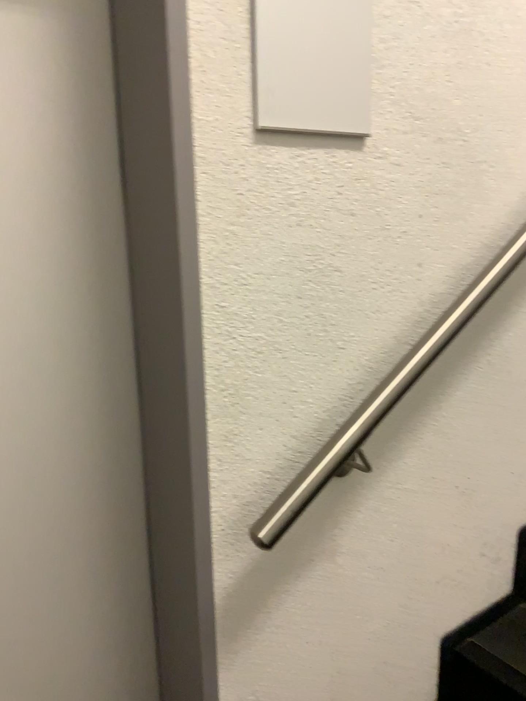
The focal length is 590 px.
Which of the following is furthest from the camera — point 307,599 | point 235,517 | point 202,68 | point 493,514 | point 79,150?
point 493,514

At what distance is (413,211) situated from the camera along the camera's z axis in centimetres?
100

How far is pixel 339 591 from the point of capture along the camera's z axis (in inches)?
42.6

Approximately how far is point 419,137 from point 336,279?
0.30m

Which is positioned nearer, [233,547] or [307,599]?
[233,547]

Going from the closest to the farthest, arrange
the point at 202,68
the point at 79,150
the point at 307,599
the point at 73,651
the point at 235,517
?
the point at 202,68 < the point at 79,150 < the point at 235,517 < the point at 73,651 < the point at 307,599

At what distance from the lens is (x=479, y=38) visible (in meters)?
1.01

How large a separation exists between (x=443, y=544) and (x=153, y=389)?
0.77 m

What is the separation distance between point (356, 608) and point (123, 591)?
444mm

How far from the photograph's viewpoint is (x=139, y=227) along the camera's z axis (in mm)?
835

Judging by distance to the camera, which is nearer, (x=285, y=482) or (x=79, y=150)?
(x=79, y=150)

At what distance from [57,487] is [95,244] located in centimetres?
36

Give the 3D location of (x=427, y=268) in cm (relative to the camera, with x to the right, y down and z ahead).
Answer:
(30, -13, 105)

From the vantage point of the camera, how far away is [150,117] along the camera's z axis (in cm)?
77

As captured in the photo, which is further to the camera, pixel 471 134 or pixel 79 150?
pixel 471 134

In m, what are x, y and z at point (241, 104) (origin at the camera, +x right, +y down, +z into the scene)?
(-0.03, -0.32, 0.78)

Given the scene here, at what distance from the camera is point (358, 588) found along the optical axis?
1109 millimetres

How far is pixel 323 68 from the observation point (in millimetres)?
851

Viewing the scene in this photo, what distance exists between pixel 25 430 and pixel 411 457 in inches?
27.4

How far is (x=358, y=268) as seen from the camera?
37.9 inches

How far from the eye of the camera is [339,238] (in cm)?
93

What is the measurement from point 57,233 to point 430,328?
25.4 inches

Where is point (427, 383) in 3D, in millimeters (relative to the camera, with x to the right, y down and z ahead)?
(318, 78, 1126)
